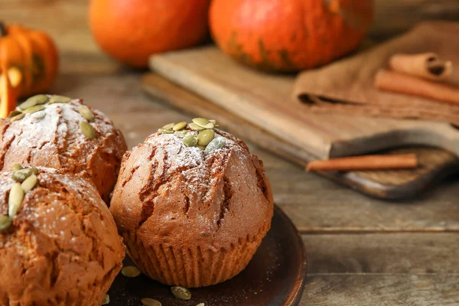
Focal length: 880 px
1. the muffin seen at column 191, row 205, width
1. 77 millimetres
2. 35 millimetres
1
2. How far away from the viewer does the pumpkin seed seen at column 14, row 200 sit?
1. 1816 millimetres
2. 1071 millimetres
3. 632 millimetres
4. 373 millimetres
4
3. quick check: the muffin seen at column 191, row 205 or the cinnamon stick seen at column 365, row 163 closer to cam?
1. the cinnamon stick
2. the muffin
2
